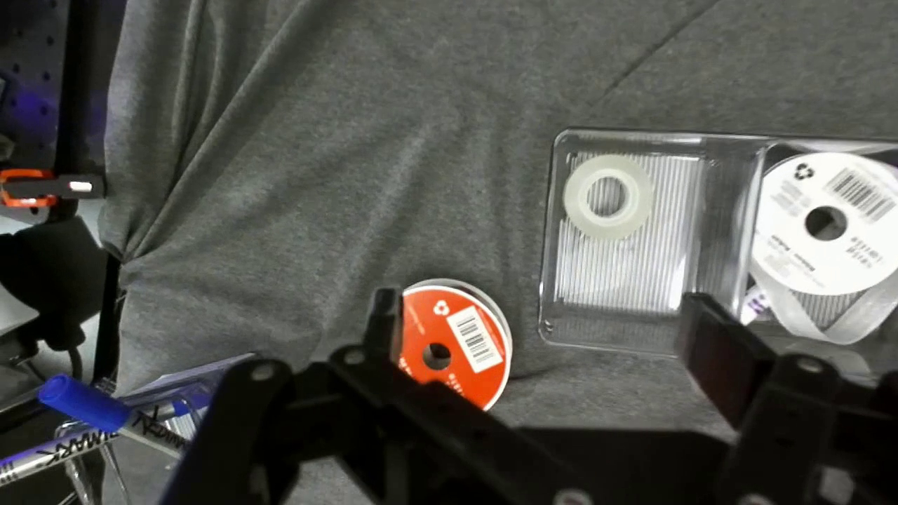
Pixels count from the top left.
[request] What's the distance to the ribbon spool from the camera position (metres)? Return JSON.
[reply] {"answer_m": 0.323}
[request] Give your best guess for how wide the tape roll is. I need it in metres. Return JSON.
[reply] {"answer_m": 0.059}
